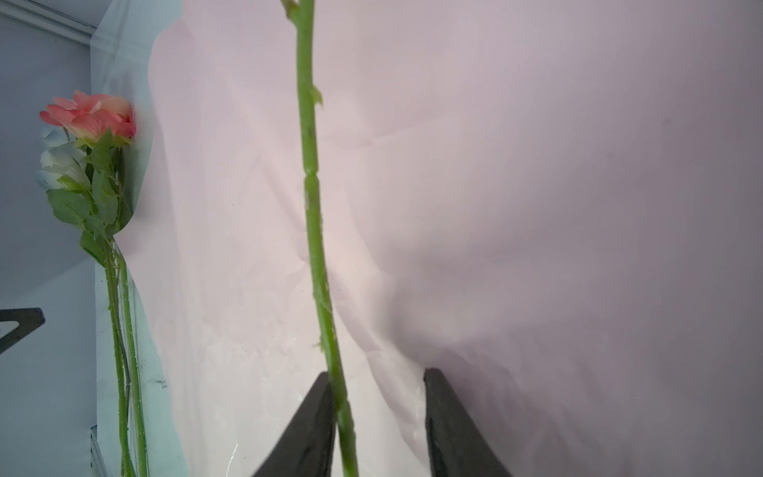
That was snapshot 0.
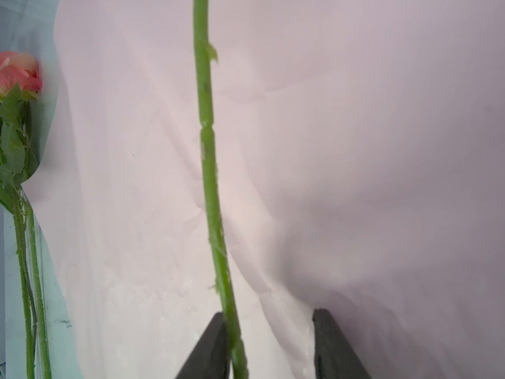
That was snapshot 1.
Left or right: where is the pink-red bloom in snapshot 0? Left
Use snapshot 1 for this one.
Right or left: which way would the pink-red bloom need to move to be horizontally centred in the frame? Right
